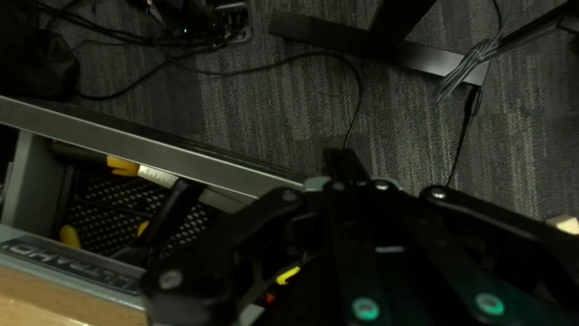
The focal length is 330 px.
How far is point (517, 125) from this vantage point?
3.186 feet

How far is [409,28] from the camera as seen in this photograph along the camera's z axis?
69.4 centimetres

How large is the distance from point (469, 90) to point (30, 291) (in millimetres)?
1074

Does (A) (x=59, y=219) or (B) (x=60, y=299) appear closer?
(B) (x=60, y=299)

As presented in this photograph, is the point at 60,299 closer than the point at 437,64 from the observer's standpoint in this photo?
Yes

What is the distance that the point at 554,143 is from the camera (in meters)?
0.965

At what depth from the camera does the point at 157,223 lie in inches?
8.90

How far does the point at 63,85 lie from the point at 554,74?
57.83 inches

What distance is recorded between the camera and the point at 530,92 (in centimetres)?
96.1

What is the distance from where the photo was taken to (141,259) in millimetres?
235

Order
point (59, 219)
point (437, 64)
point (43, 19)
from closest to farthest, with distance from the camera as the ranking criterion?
point (59, 219), point (437, 64), point (43, 19)

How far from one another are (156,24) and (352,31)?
60.4 centimetres

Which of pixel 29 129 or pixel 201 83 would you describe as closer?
pixel 29 129

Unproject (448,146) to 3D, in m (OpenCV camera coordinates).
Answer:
(0.473, -0.055, 0.993)

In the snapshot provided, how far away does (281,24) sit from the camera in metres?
0.954

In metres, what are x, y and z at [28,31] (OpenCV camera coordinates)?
(-0.801, -0.406, 1.015)

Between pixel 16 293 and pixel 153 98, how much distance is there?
0.992 meters

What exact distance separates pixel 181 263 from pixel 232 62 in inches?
40.21

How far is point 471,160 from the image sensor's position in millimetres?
990

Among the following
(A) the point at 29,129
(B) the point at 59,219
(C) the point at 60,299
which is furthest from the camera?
(B) the point at 59,219

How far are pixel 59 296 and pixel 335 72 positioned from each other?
0.941 m

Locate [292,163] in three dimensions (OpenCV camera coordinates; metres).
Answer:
(0.007, -0.003, 1.042)

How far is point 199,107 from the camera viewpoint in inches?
41.60
